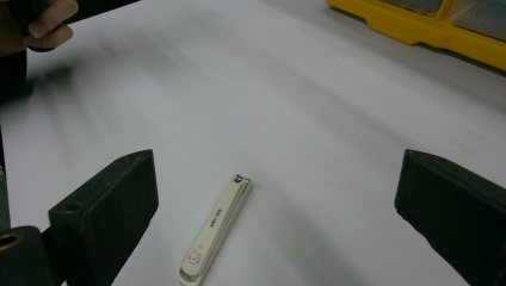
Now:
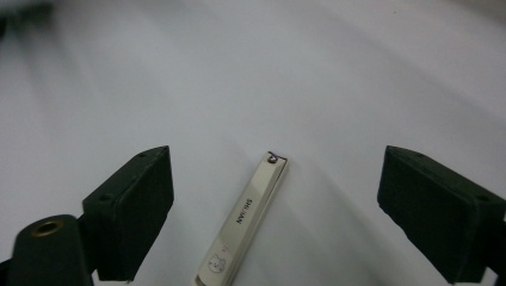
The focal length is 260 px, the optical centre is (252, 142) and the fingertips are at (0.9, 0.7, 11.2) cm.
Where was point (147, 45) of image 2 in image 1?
[145, 95]
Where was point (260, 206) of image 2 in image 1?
[228, 214]
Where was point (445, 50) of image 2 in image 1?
[377, 94]
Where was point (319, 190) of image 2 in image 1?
[279, 204]
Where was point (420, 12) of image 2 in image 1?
[359, 65]
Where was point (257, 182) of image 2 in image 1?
[225, 197]
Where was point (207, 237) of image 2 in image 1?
[188, 241]
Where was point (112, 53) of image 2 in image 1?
[117, 102]
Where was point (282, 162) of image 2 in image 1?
[245, 181]
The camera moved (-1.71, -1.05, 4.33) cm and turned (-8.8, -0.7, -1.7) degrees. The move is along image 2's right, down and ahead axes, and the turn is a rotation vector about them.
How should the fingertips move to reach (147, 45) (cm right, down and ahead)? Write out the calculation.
Same point in image 1: (145, 95)
Lens distortion: small
Corrected for the turn = (145, 95) rotated by (8.8, 0.7, 1.7) degrees = (146, 49)
Shift in y = 49 - 45 = 4 px, too small to triangulate
Estimated depth ~ 19.7 cm
Right of the camera = (x - centre x) * depth / focal length = (147 - 252) * 19.7 / 260 = -8.0 cm
Down from the camera = (y - centre y) * depth / focal length = (45 - 142) * 19.7 / 260 = -7.3 cm
From the fingertips = (right, down, depth) - fingertips = (-8.0, -7.3, 19.7) - (0.9, 0.7, 11.2) = (-8.9, -8.0, 8.5) cm
Would closing now pinch that exact spot? no
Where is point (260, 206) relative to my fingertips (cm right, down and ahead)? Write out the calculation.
Same point in image 1: (228, 214)
Lens distortion: small
Corrected for the turn = (228, 214) rotated by (8.8, 0.7, 1.7) degrees = (230, 172)
Shift in y = 172 - 206 = -34 px
Pixels from centre = 172 - 142 = 30 px
Depth = (focal length * move down - pixels from centre * move ahead) / shift = (260 * (-1.05) - 30 * 4.33) / (-34) = (-273 - 129.9) / (-34) = -402.9 / (-34) = 11.8 cm
Right of the camera = (x - centre x) * depth / focal length = (260 - 252) * 11.8 / 260 = 0.4 cm
Down from the camera = (y - centre y) * depth / focal length = (206 - 142) * 11.8 / 260 = 2.9 cm
From the fingertips = (right, down, depth) - fingertips = (0.4, 2.9, 11.8) - (0.9, 0.7, 11.2) = (-0.5, 2.2, 0.6) cm
Would closing now pinch that exact spot? no
